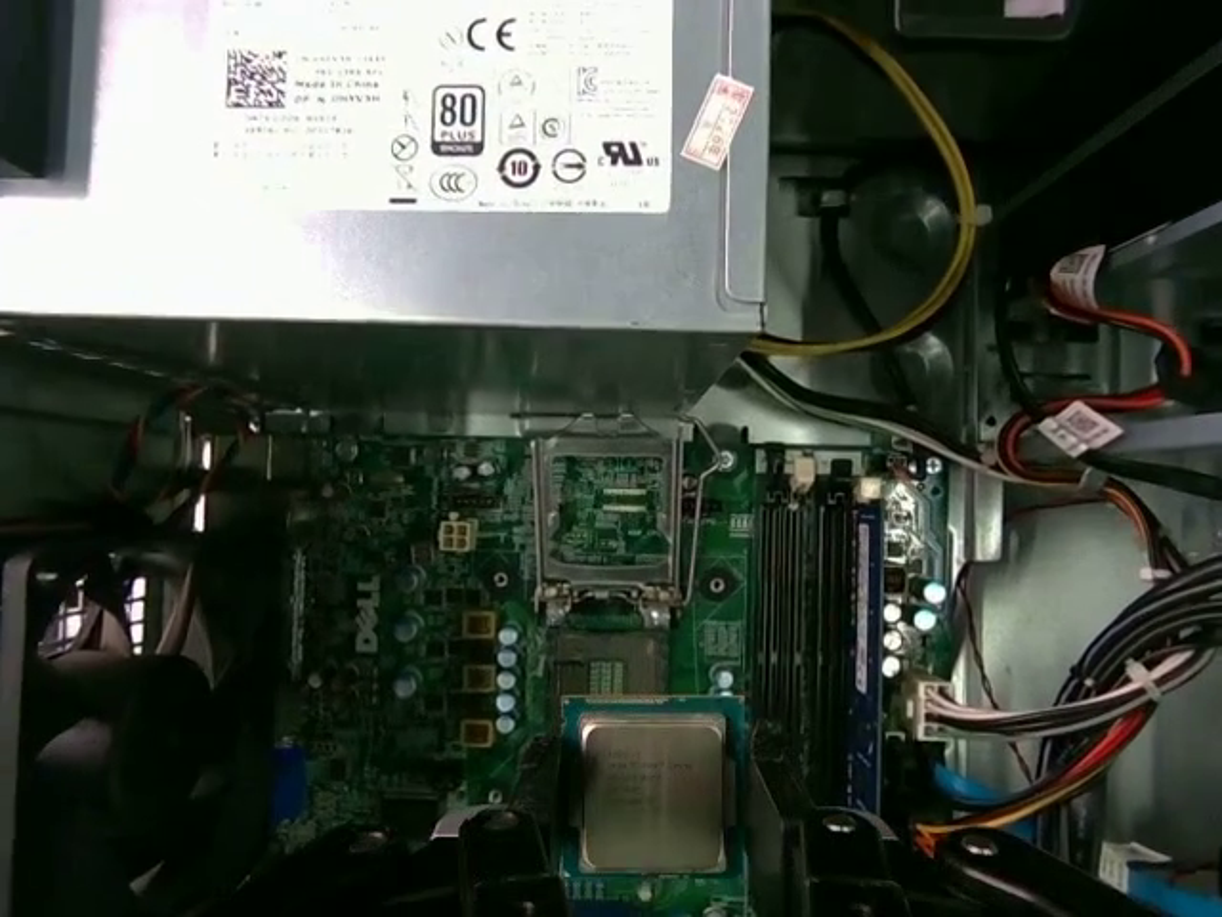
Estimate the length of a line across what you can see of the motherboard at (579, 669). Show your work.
Physical span ≈ 19.9 cm
Endpoints: (287, 652), (887, 687)
Span in pixels = √((887 − 287)² + (687 − 652)²) = 601 px
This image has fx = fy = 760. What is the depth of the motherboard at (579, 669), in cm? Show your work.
Depth = focal length × physical span / span in pixels = 760 × 19.9 / 601 = 25.2 cm
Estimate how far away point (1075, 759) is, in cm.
21.1
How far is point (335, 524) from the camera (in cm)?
26.4
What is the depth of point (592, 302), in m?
0.124
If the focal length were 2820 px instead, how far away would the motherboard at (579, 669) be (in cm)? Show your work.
Depth = focal length × physical span / span in pixels = 2820 × 19.9 / 601 = 93.4 cm
